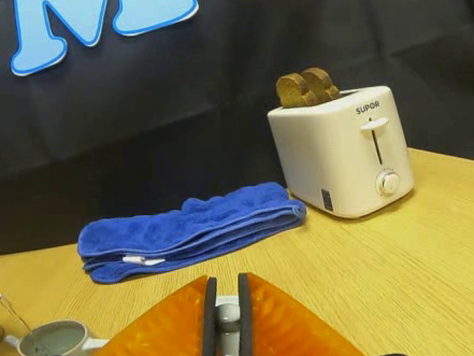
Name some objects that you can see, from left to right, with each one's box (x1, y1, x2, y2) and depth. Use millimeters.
1. blue towel: [77, 182, 306, 284]; 434 mm
2. white toaster: [268, 86, 414, 217]; 383 mm

